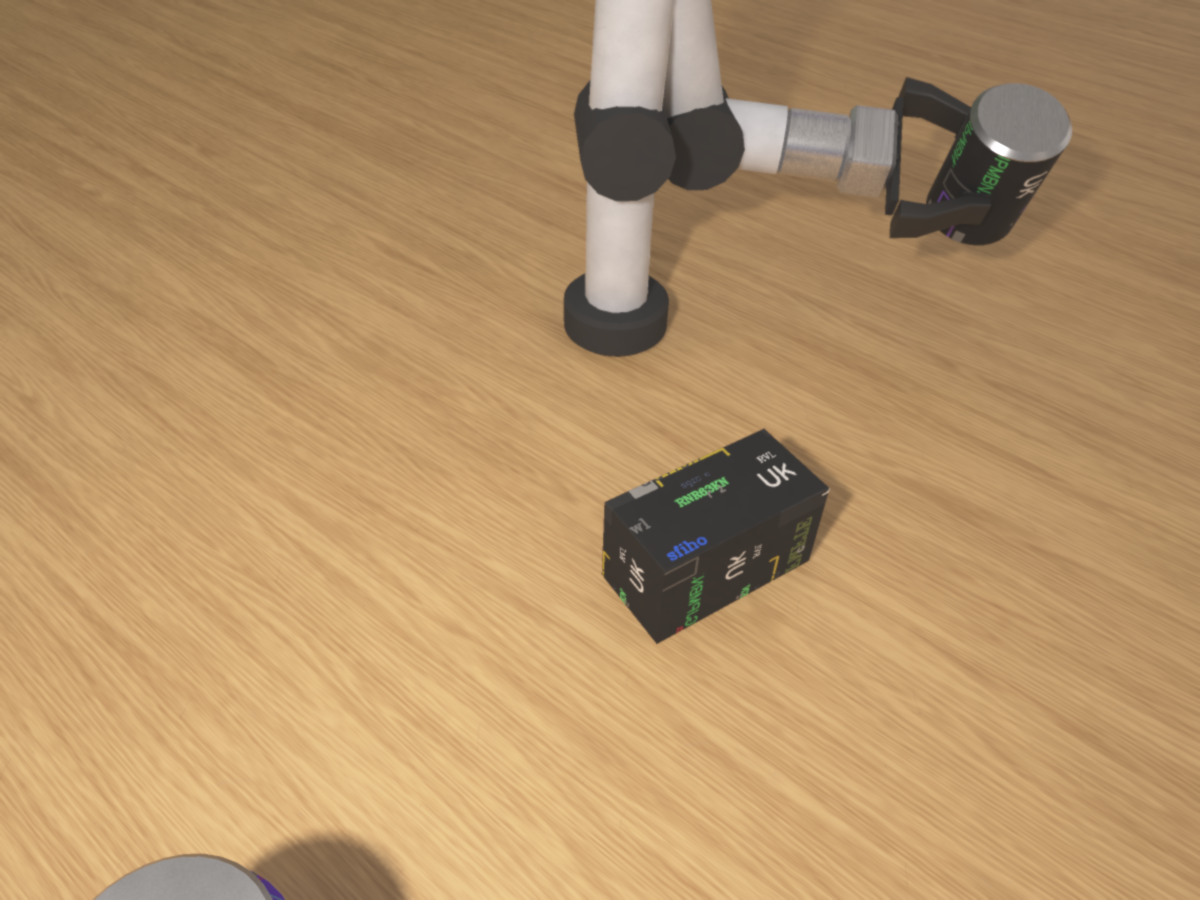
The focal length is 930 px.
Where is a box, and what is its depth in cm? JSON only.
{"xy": [710, 532], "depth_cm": 55.2}
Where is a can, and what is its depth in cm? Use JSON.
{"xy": [1002, 157], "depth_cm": 67.5}
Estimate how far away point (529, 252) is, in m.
0.90
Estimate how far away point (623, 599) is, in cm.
60.2
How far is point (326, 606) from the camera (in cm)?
59.8
